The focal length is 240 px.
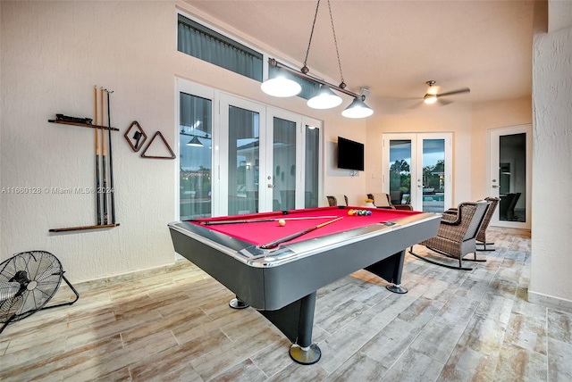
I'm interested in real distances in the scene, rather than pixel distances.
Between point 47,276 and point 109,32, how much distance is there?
2.31 m

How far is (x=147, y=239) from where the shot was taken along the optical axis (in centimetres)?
266

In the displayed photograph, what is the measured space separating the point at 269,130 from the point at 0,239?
10.3ft

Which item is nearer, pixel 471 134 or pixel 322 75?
pixel 322 75

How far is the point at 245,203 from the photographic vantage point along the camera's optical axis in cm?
366

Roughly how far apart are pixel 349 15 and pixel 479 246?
4020 mm

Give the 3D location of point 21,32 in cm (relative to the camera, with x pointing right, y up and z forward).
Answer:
(-221, 132, 203)

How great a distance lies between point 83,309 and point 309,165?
378 cm

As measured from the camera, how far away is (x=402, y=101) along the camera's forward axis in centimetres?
573

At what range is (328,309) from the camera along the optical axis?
76.8 inches

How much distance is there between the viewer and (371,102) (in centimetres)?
580

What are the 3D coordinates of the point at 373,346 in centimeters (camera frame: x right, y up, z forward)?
(54, -96, 150)

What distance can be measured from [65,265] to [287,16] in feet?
11.8

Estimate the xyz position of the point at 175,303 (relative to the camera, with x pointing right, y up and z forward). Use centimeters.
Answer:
(-93, -94, 205)

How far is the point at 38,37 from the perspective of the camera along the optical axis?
209cm

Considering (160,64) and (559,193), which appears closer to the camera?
(559,193)

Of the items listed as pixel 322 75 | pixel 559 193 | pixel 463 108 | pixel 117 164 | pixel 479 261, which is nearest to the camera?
pixel 559 193

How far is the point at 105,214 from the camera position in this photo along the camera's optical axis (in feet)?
7.86

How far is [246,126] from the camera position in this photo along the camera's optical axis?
363 centimetres

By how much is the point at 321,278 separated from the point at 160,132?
2460 millimetres

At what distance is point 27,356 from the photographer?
4.66ft

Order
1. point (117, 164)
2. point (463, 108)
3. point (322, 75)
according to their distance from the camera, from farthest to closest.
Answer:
point (463, 108) > point (322, 75) > point (117, 164)
